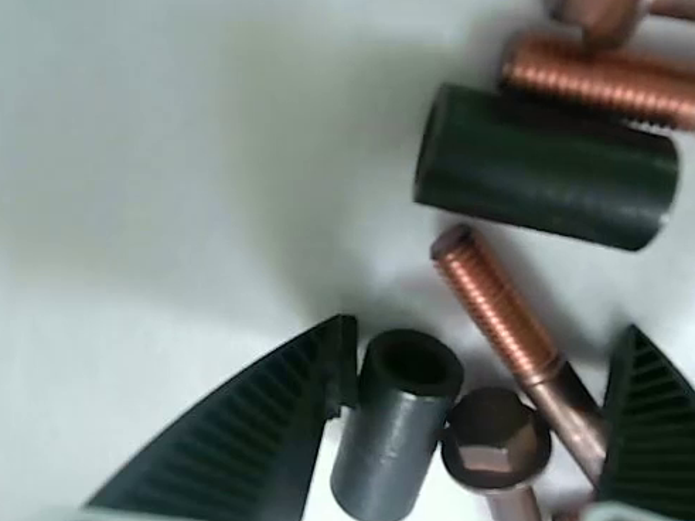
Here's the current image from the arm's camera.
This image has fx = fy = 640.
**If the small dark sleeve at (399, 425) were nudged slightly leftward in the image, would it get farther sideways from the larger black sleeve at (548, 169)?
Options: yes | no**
yes

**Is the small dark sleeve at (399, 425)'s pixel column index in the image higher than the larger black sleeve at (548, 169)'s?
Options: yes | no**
no

